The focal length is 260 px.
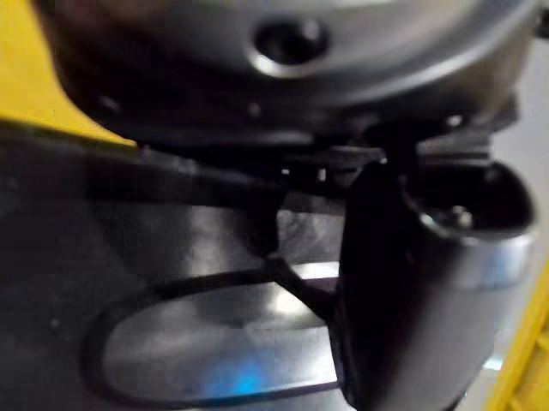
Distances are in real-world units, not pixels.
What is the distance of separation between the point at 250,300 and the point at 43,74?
0.364 ft

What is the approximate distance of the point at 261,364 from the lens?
0.254 ft

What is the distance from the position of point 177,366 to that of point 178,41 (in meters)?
0.078

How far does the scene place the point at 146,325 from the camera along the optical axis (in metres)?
0.074

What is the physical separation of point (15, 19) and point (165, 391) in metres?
0.130

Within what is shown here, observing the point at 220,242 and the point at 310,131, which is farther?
the point at 220,242

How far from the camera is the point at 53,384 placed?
6.3cm

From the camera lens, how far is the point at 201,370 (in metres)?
0.075

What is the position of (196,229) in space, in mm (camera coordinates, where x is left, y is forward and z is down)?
(24, 70, 2)

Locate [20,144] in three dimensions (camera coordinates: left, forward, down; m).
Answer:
(0.052, 0.049, -0.015)

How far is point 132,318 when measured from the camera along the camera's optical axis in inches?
2.86

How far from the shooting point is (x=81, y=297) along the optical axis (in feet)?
0.206

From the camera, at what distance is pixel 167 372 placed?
0.238 ft

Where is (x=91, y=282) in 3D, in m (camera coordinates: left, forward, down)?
(0.048, 0.063, 0.015)

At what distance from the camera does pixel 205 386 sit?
0.075m

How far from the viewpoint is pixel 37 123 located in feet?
0.296

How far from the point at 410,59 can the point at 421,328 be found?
4.4cm

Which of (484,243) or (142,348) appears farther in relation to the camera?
(142,348)

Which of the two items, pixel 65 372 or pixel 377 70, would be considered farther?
pixel 65 372

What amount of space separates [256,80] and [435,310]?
0.156 feet

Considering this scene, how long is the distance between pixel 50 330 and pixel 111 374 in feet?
0.063
